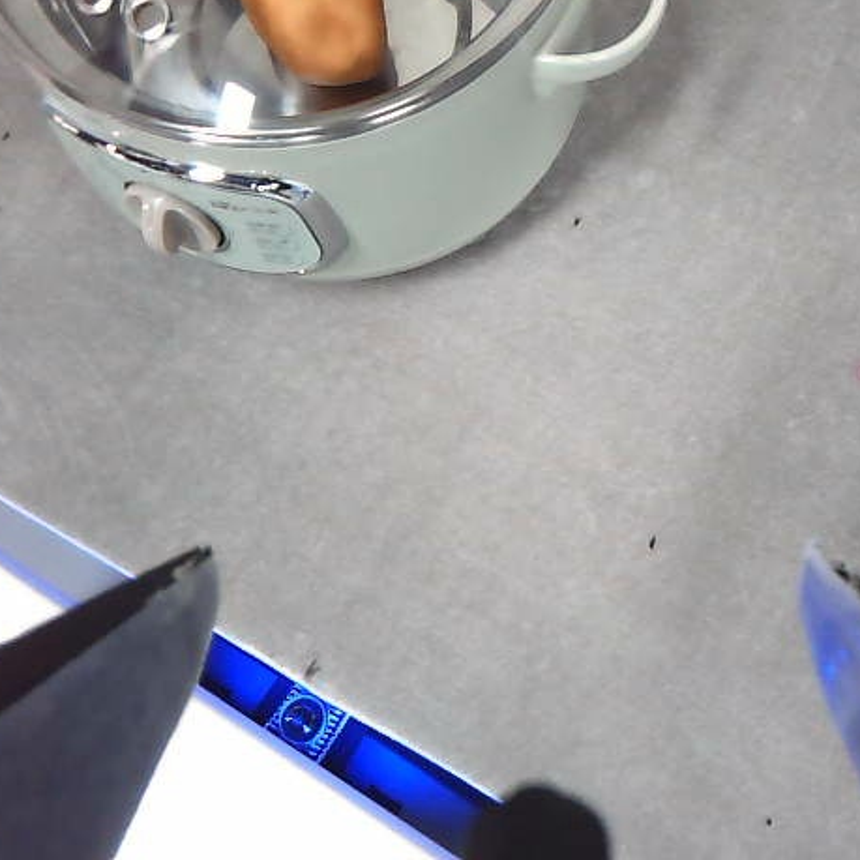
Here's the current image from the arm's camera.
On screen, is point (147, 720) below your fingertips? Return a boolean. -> true
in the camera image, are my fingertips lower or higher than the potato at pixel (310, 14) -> lower
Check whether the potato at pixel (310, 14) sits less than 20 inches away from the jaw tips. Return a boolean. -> true
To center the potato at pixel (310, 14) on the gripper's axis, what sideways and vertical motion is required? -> 3.3 inches to the left and 3.8 inches up
